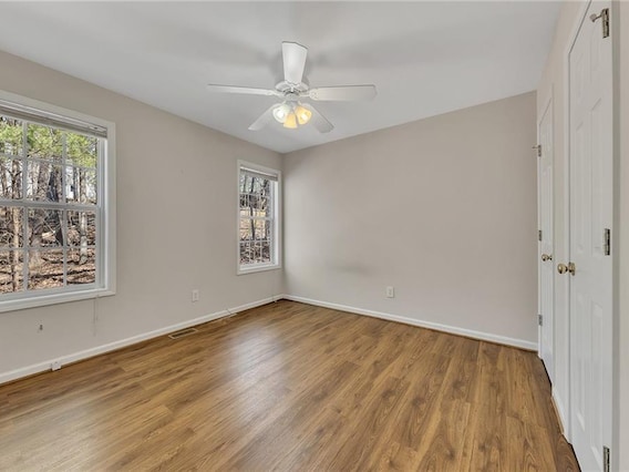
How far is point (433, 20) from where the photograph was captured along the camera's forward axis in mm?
1750

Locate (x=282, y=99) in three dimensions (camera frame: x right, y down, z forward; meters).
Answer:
(-0.26, -1.08, 2.15)

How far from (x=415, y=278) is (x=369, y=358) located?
4.14 feet

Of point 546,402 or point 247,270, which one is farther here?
point 247,270

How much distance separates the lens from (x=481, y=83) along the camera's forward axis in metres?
2.51

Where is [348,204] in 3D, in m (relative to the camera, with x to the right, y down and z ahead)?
(0.46, -0.44, 3.83)

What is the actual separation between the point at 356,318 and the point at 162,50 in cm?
337

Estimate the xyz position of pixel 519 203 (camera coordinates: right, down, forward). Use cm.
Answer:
(196, -31, 272)

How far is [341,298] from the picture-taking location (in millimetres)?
3939

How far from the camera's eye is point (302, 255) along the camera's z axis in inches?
171

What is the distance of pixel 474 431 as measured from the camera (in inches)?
62.4

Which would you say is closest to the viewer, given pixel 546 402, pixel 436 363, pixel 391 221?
pixel 546 402

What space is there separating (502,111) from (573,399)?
2519 millimetres

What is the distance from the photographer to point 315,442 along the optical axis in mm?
1468

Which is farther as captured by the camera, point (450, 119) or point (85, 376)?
point (450, 119)

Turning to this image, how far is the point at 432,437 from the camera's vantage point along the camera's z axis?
154 centimetres

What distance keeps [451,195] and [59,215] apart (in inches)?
151

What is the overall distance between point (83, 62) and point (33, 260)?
166cm

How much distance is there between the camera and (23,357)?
2.00 meters

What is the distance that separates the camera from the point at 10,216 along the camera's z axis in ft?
6.59

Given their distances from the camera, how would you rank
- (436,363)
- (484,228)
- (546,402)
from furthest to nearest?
(484,228) > (436,363) > (546,402)

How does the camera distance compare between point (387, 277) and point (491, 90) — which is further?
point (387, 277)

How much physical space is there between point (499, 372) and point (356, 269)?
190 cm
